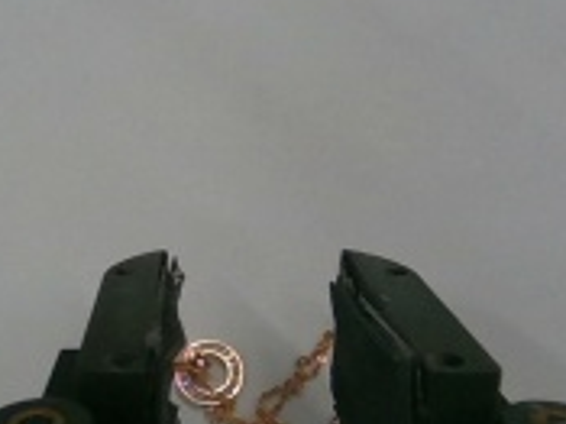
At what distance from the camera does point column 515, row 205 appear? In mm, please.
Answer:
Roughly 148 millimeters.
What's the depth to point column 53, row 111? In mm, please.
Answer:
Roughly 160 millimeters.
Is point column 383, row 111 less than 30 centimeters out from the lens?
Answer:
Yes.
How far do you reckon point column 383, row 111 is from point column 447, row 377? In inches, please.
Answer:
Roughly 3.7 inches.
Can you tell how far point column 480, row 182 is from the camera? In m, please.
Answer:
Roughly 0.151 meters.
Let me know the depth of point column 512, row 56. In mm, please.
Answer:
Roughly 167 millimeters.
